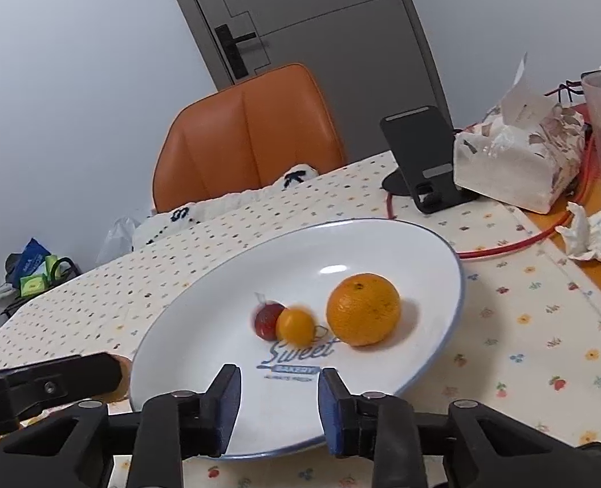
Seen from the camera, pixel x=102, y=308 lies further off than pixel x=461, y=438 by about 14.8 inches.
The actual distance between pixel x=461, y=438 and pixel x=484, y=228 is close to 10.1 inches.
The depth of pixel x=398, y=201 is 16.0 inches.
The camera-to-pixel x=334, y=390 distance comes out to 4.4 inches.
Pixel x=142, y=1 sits 57.5 inches from the camera.
